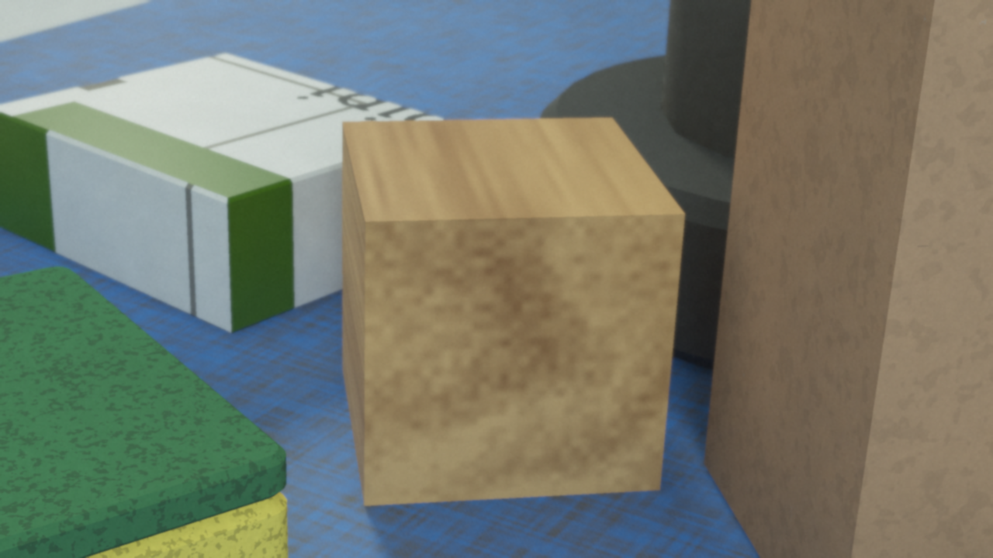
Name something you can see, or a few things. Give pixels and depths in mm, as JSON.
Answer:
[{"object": "box", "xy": [190, 183], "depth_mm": 308}]

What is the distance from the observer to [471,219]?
23.8 centimetres

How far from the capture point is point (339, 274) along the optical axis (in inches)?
13.06

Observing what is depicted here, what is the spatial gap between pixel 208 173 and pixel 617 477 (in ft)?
0.359

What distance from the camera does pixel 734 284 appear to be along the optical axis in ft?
0.824

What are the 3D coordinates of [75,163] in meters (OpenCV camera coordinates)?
(-0.089, -0.024, 0.331)

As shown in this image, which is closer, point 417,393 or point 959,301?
point 959,301

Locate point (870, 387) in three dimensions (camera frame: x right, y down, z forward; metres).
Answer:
(0.048, 0.014, 0.201)

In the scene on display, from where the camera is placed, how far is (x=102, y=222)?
33.1cm

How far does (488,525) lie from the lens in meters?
0.251

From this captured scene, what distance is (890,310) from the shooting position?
19.5 cm

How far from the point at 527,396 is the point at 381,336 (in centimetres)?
2.6

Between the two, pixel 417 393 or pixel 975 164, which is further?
pixel 417 393

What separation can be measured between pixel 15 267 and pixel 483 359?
0.454ft

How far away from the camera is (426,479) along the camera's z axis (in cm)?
25.5

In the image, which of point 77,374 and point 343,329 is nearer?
point 77,374

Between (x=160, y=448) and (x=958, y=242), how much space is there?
102 millimetres

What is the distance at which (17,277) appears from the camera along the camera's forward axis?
9.52 inches
